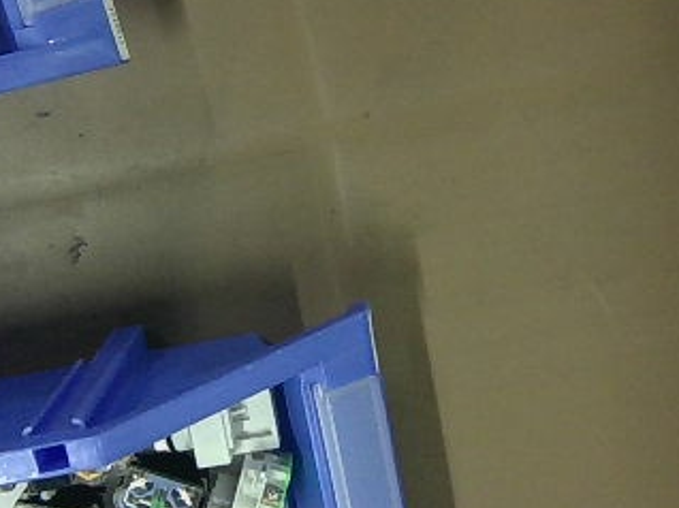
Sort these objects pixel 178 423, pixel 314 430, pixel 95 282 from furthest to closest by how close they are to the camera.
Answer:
1. pixel 95 282
2. pixel 314 430
3. pixel 178 423

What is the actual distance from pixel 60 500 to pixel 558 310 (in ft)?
0.768

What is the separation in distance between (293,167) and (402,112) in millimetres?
54

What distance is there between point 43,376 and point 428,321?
0.175m

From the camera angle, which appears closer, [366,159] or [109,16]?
[109,16]

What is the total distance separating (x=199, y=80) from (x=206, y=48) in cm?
1.4

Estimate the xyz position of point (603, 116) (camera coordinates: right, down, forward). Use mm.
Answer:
(116, -61, 436)

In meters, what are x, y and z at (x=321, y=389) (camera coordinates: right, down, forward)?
(-0.007, 0.053, 0.385)

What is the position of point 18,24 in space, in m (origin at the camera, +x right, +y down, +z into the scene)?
(-0.119, -0.085, 0.364)

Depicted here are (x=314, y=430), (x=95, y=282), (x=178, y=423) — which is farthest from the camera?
(x=95, y=282)

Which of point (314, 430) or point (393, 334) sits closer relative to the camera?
point (314, 430)

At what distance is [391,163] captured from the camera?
0.439 m

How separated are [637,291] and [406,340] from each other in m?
0.108

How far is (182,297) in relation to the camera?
17.69 inches

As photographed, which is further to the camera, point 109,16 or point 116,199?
point 116,199

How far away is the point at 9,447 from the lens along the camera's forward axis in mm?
326

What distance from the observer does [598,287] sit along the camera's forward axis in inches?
17.81

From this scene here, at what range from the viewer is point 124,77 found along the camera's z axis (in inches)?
16.87

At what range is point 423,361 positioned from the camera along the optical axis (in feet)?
1.503

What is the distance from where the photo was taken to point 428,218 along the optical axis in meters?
0.444

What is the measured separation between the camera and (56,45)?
1.196 ft

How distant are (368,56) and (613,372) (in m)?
0.185

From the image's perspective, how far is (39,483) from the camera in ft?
1.356
